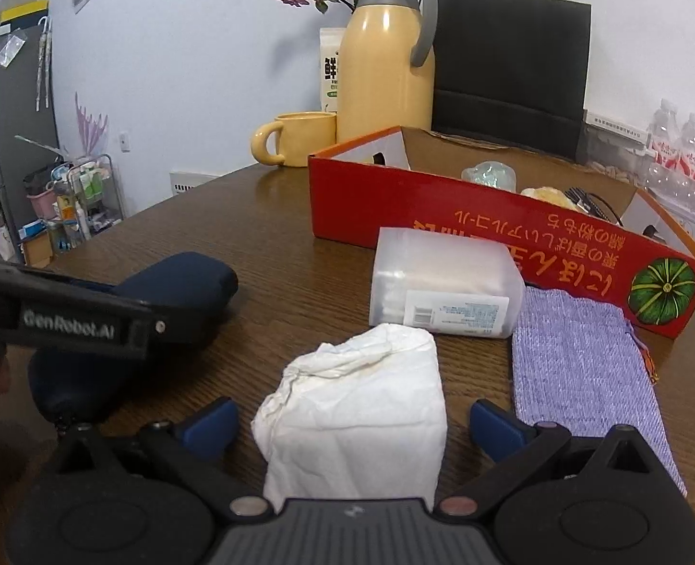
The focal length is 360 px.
**What's the camera depth reading for the red cardboard box at (451,221) (inches)?**
9.5 in

**I'm trying to figure out if the purple knitted pouch at (585,355) or the spot at (511,136) is closer to the camera. Which?**
the purple knitted pouch at (585,355)

**Please determine how far apart the red cardboard box at (451,221) and the purple knitted pouch at (585,355) are. In inches, please.**
5.0 in

**How far off is the spot at (544,160) from whoever took this picture (inches)?**
14.7 in

**Estimate the real-world distance between the spot at (544,160) and the spot at (396,451). In inches, please.**
16.0 in

**Is the separation between the spot at (179,133) and the camera under 32 in?**
no

**How far into the scene is the spot at (389,63), counting from the camera (inches)?**
15.8 in

